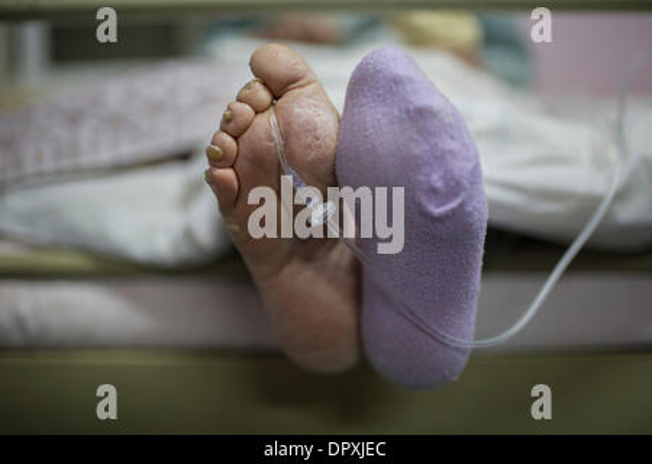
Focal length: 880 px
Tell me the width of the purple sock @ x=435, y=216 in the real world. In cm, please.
about 8.9cm

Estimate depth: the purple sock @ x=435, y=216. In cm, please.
about 62.0cm

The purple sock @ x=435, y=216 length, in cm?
about 24.0cm

